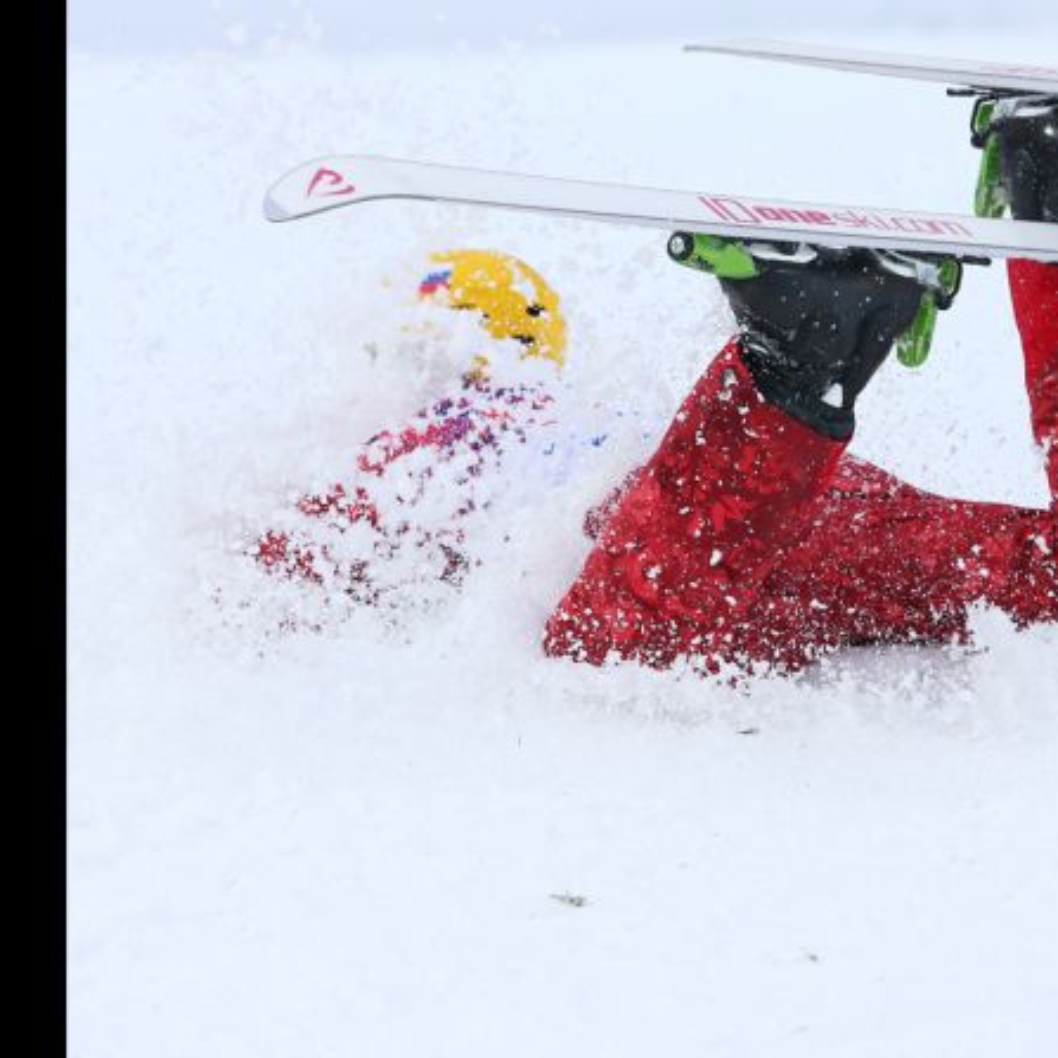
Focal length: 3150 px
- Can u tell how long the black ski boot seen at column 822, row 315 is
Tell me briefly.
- Estimated 0.40 meters.
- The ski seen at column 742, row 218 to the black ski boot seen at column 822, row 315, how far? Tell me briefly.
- About 0.25 meters.
